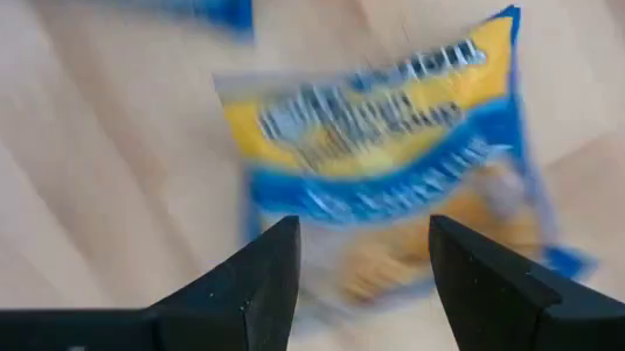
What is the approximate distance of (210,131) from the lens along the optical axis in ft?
0.62

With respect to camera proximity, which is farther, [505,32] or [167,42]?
[167,42]

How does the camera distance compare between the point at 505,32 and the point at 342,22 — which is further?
the point at 342,22

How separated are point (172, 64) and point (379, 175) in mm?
114

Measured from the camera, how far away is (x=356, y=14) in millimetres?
181

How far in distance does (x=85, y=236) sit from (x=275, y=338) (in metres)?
0.16

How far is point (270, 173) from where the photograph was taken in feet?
0.50

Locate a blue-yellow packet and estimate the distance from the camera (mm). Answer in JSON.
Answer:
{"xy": [370, 162], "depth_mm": 146}

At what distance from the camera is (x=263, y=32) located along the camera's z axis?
18.2cm

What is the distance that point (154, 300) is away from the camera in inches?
7.84

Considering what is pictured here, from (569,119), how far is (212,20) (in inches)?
7.38

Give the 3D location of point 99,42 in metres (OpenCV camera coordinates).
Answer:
(-0.101, -0.063, 0.182)

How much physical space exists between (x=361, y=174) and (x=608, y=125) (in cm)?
14.7

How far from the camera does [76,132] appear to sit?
0.615 feet

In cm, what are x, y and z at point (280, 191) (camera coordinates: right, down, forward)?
(-1.2, 0.6, 15.4)

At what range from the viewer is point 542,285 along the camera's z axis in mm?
64

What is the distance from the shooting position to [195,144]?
189mm
